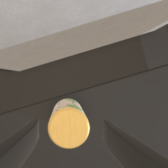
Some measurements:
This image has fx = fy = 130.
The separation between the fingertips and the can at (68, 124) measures 10 centimeters.
